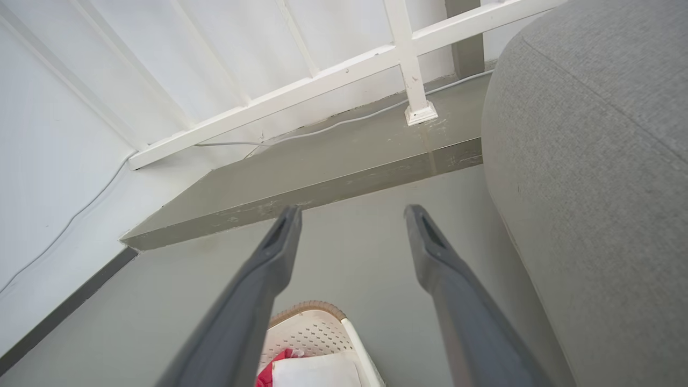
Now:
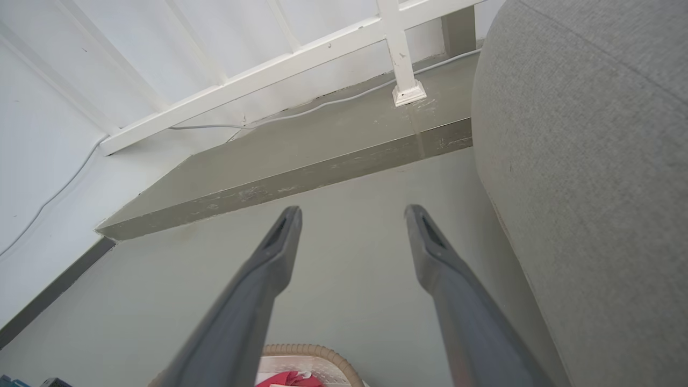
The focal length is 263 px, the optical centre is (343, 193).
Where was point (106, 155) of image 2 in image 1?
[134, 169]
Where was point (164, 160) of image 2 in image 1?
[187, 175]
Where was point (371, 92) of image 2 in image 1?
[384, 112]
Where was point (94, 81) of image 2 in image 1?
[126, 102]
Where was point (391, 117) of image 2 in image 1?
[404, 136]
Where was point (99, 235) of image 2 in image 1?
[123, 245]
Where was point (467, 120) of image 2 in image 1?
[477, 140]
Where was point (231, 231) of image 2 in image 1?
[250, 243]
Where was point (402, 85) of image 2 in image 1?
[414, 106]
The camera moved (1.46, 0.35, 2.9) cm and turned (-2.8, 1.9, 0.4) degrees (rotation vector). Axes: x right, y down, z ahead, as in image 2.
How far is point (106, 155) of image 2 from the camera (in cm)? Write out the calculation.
In image 1: (134, 169)
Lens distortion: too large to triangulate
Estimated depth ~ 73.0 cm
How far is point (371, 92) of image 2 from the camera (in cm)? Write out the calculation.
In image 1: (384, 112)
Lens distortion: small
Without the rotation = (384, 112) rotated by (2.8, -1.9, -0.4) degrees = (375, 98)
Shift in y = 98 - 92 = 6 px, too small to triangulate
Estimated depth ~ 68.9 cm
